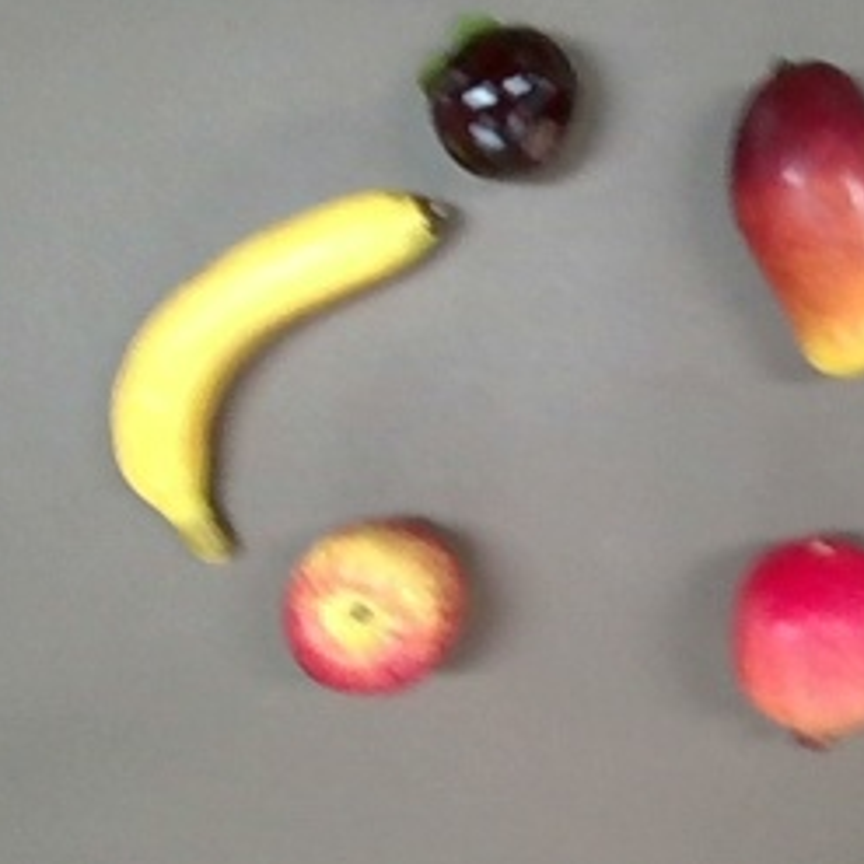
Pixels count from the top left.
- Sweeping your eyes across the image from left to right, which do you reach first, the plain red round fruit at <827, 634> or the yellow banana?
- the yellow banana
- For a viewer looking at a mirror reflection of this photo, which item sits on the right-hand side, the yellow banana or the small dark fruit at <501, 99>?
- the yellow banana
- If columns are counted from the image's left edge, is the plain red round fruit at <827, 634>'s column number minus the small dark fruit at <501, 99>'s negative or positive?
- positive
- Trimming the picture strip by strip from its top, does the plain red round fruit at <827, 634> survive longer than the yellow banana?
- yes
